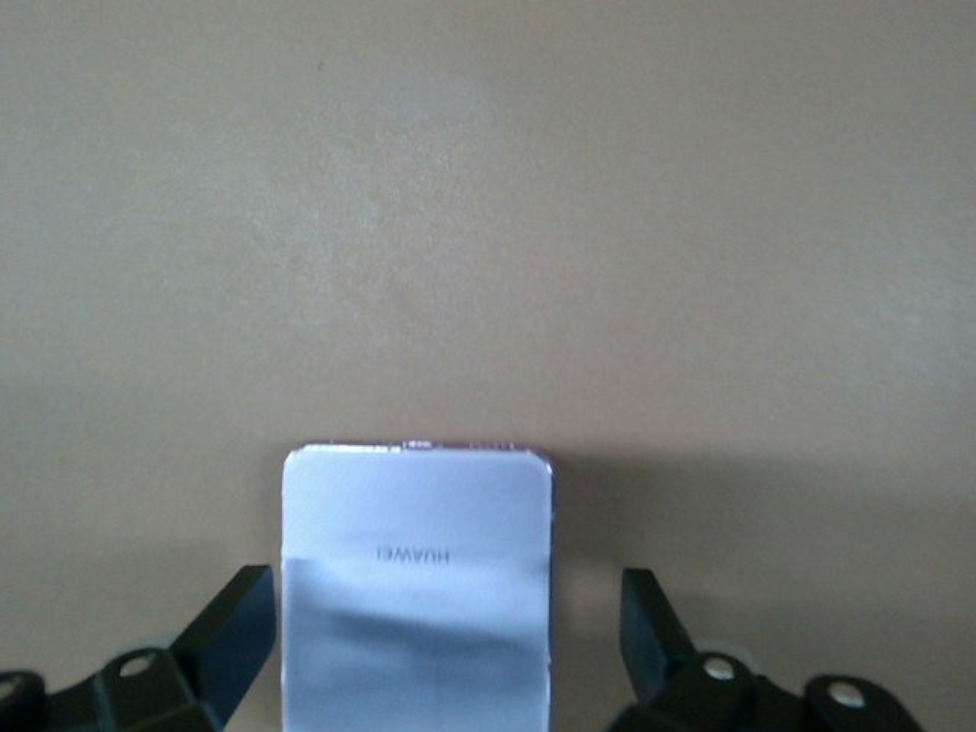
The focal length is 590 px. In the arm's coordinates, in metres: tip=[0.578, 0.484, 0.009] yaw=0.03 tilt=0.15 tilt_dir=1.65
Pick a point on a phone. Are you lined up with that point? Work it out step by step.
Phone: at (418, 542)
Where the gripper would land: (453, 583)
Error right in the picture ~ -0.008 m
Error up in the picture ~ 0.016 m
Picture right, in the arm's axes = (cos(yaw), sin(yaw)) = (cos(0.03), sin(0.03)) = (1.000, 0.030)
Picture up, in the arm's axes = (-sin(yaw), cos(yaw)) = (-0.030, 1.000)
Move = error right * picture right + error up * picture up = -0.008 * (1.000, 0.030) + 0.016 * (-0.030, 1.000) = (-0.008, 0.016) m
Goal = tip + move = (0.578, 0.484) + (-0.008, 0.016) = (0.570, 0.500) m
Distance to move = sqrt((-0.008)**2 + 0.016**2) = 0.018 m
Lined up (within 0.02 m)? 0.018 < 0.02, so yes
